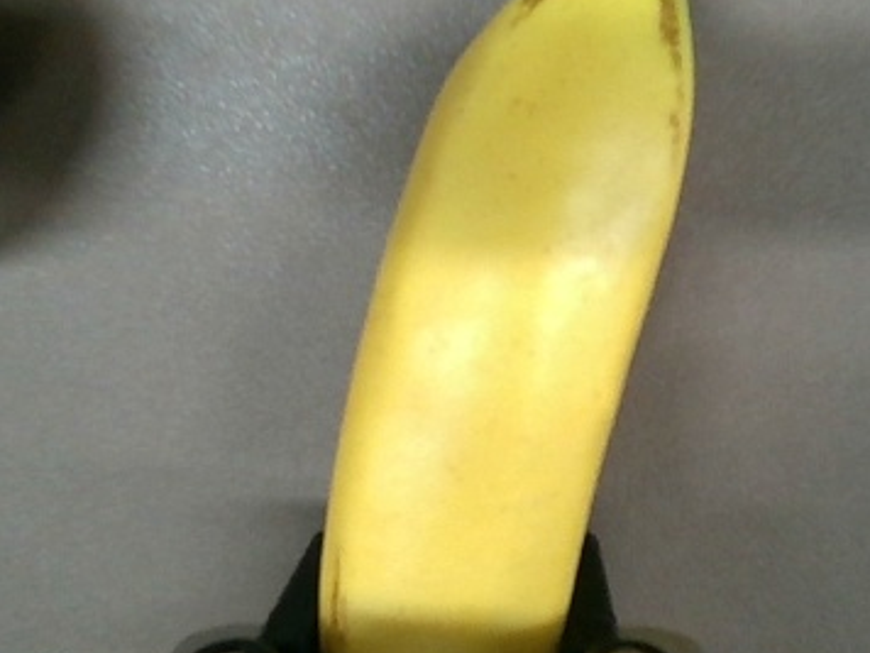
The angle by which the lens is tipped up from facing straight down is 15 degrees.
